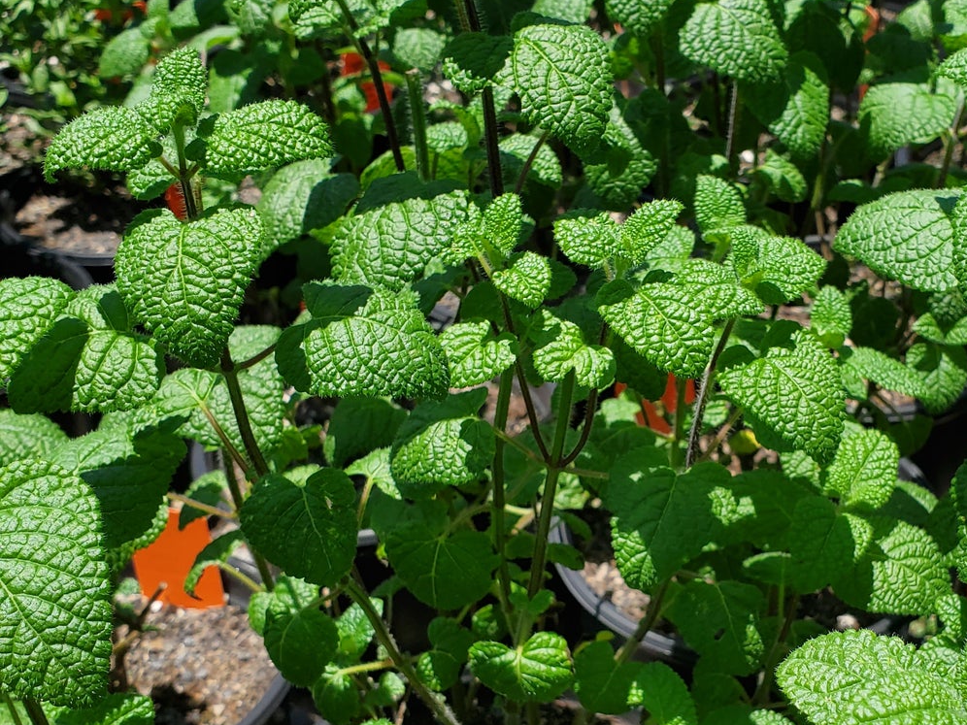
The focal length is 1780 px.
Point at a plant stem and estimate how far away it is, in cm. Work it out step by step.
Pixel: (550, 486)
Opposite edges: (528, 598), (571, 372)
Apparent size = sqrt((571 - 528)^2 + (598 - 372)^2) = 230 px
Physical size: about 6.6 cm
Depth = focal length * physical size / apparent size = 1780 * 6.6 / 230 = 51.1 cm
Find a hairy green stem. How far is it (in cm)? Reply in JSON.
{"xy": [410, 672], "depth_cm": 52.8}
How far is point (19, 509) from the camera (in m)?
0.41
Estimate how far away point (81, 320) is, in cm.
44.9
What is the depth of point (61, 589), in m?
0.41
